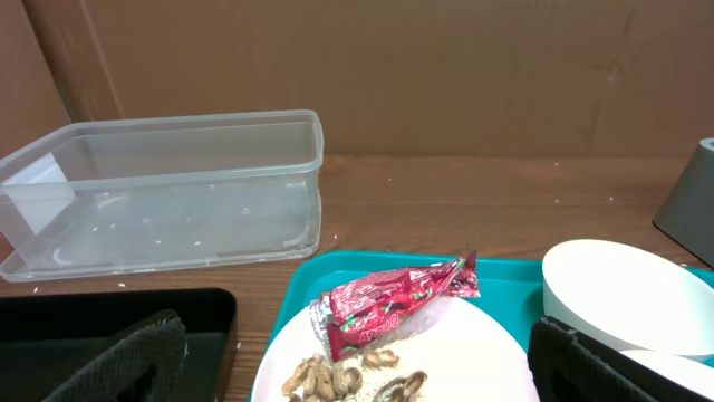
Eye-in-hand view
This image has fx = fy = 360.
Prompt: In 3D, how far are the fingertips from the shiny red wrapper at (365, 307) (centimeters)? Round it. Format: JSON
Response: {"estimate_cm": 16}

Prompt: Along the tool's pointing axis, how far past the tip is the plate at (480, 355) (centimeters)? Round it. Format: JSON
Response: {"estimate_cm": 12}

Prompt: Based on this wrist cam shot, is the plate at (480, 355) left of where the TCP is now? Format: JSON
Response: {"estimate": false}

